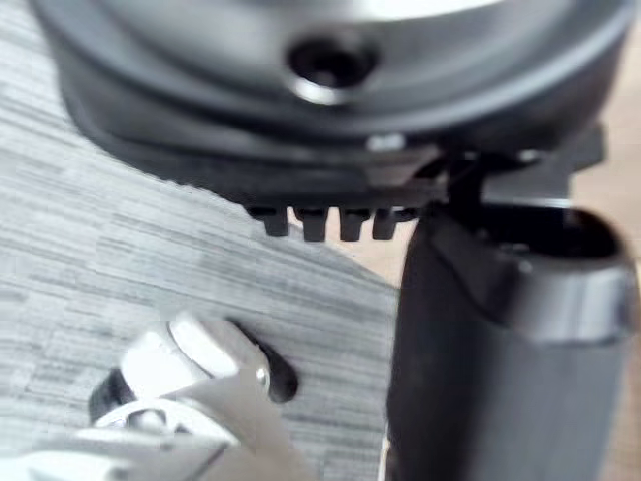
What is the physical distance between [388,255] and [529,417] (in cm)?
51.8

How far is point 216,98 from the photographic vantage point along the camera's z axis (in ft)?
0.120

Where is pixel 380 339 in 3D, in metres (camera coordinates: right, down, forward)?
(0.104, 0.178, 0.676)

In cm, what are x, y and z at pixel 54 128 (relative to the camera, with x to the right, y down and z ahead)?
(-49.4, -23.5, 51.6)

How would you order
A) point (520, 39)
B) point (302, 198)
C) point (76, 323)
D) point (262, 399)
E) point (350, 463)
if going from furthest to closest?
point (350, 463) > point (76, 323) > point (262, 399) > point (302, 198) > point (520, 39)

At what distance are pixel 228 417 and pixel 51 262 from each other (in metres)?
0.488

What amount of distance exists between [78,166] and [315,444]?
0.663 m

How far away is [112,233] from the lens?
1.701 feet

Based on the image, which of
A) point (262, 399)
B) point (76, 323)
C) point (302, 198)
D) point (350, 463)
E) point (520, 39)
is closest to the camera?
point (520, 39)

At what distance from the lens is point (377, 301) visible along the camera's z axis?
69.9 centimetres

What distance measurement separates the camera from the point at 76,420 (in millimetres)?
435

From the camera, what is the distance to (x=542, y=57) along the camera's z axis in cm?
3.6

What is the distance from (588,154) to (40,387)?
635mm

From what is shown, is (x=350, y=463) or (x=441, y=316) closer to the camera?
(x=441, y=316)

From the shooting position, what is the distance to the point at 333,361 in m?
0.618

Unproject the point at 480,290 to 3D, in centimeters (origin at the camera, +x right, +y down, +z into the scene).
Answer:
(2.2, 0.4, 4.4)

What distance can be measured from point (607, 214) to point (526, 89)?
354mm

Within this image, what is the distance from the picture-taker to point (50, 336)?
0.448 metres

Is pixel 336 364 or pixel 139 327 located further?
pixel 336 364

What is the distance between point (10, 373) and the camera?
41.7cm

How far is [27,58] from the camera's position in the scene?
1.678 ft

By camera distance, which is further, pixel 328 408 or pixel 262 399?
pixel 328 408

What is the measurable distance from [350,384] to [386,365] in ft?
0.320
